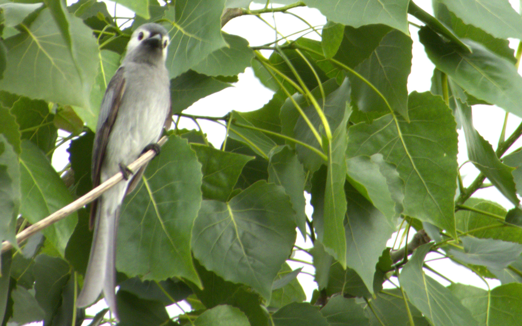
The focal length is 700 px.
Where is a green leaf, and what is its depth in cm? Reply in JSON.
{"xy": [336, 194], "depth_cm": 56.0}
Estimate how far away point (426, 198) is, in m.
0.640
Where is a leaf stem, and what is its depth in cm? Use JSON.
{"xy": [308, 91], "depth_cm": 69.5}
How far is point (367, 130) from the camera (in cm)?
66.6
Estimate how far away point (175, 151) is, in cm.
61.9
